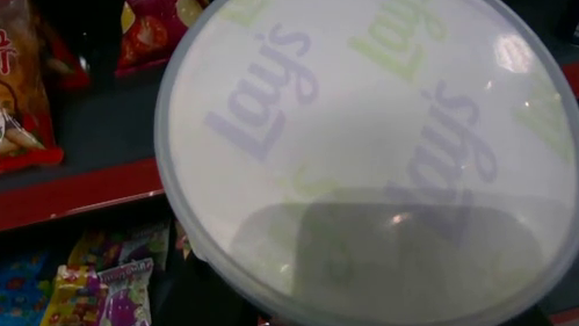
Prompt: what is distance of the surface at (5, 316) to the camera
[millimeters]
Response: 763 millimeters

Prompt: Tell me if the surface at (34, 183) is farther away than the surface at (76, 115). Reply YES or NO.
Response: NO

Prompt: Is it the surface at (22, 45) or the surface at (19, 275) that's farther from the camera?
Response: the surface at (19, 275)

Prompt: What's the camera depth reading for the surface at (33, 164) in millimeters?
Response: 404 millimeters

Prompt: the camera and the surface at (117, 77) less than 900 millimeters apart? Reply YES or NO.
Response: YES

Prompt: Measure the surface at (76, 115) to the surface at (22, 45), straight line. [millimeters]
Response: 90 millimeters

